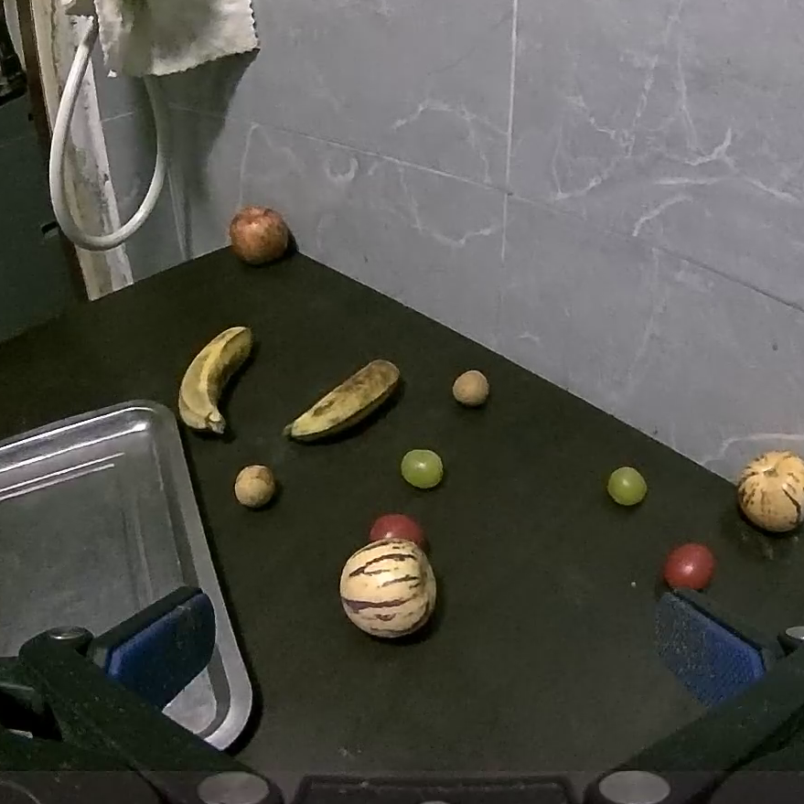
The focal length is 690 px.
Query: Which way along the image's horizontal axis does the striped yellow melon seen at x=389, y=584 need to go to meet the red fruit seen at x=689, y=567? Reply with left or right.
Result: right
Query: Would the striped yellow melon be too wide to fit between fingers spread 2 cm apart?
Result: yes
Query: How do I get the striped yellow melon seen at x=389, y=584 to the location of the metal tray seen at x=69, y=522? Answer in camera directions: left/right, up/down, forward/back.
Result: 23.3 cm left, then 1.3 cm up, then 8.4 cm forward
